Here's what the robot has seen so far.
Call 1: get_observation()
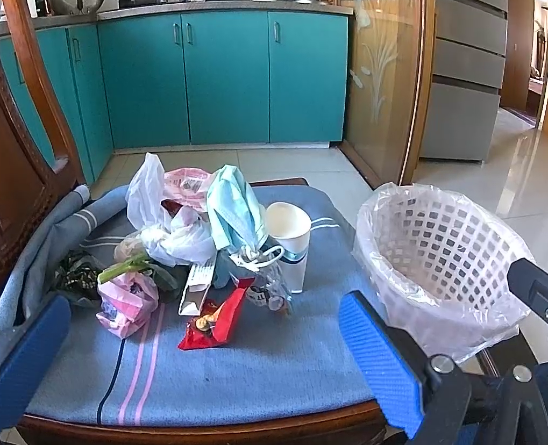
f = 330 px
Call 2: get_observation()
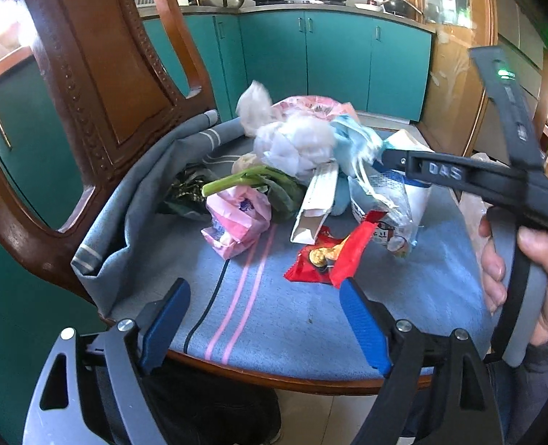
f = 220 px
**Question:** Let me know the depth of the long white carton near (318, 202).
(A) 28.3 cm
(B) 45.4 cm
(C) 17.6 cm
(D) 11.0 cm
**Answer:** (C) 17.6 cm

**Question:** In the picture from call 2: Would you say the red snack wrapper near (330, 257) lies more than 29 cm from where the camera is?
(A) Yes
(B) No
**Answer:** (B) No

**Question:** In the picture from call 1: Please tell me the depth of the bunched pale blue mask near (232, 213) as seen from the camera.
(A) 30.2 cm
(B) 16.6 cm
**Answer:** (A) 30.2 cm

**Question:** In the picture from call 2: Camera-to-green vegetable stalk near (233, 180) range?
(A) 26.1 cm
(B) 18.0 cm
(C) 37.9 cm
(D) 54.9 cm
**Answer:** (B) 18.0 cm

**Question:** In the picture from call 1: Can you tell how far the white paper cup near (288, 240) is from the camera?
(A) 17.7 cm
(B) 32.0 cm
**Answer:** (B) 32.0 cm

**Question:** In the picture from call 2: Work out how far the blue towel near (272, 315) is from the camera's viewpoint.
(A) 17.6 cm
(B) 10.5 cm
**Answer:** (A) 17.6 cm

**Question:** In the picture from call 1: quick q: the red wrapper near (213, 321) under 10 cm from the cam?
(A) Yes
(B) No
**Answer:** (B) No

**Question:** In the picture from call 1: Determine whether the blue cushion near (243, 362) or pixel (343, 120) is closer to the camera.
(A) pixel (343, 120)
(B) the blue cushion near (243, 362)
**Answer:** (B) the blue cushion near (243, 362)

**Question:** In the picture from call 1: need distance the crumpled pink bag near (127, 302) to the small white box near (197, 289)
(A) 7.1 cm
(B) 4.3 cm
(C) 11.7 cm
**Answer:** (A) 7.1 cm

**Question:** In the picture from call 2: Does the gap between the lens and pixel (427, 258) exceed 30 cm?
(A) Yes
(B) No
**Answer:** (B) No

